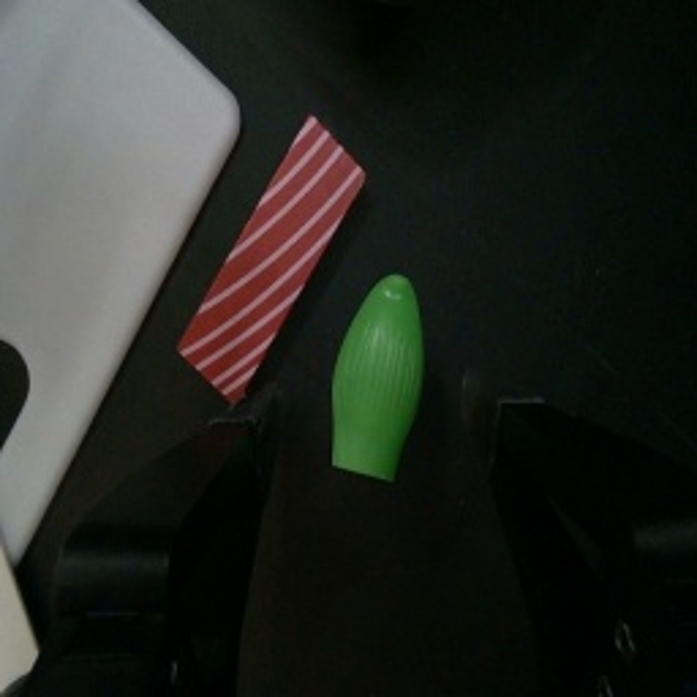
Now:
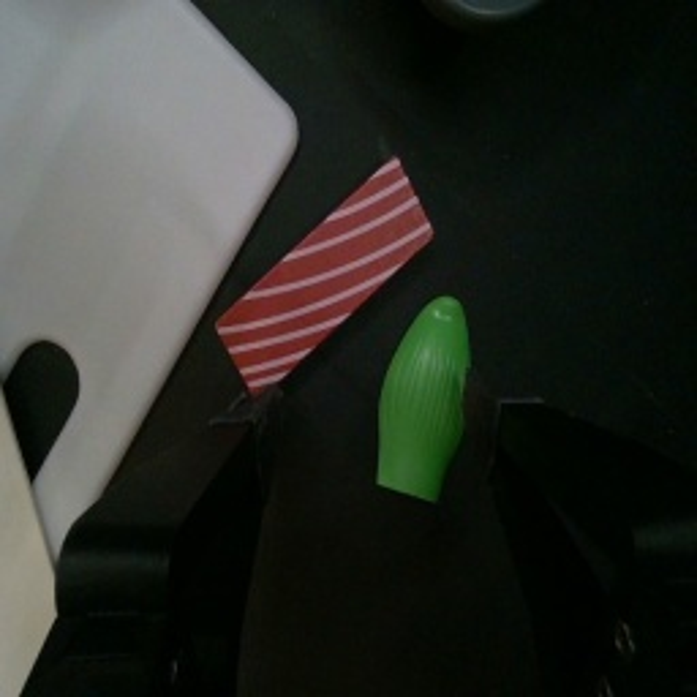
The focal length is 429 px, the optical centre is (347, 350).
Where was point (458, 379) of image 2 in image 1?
[410, 357]
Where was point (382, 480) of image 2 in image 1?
[338, 461]
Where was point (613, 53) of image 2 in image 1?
[558, 21]
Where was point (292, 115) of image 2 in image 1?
[233, 99]
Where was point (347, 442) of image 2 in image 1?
[302, 427]
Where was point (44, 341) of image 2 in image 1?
out of view
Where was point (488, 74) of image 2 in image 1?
[432, 48]
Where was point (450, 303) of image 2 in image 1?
[400, 281]
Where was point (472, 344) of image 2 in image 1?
[425, 321]
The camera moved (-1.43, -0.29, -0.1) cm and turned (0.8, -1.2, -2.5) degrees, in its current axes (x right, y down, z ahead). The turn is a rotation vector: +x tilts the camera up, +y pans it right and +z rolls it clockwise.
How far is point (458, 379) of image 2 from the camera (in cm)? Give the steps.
Match in image 1: (410, 357)
Lens distortion: small
Without the rotation = (410, 357) rotated by (-0.8, 1.2, 2.5) degrees = (419, 366)
Parallax in x = 419 − 458 = -39 px
Pixels from centre = 419 − 347 = 72 px
Depth = (focal length × move right − pixels from centre × move ahead) / parallax = (429 × (-1.43) − 72 × (-0.1)) / (-39) = (-613.47 − (-7.2)) / (-39) = -606.27 / (-39) = 15.5 cm
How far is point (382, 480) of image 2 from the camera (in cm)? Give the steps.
Match in image 1: (338, 461)
Lens distortion: small, but non-square pixels can throw off triangulation
Depth by eye ≈ 15.8 cm
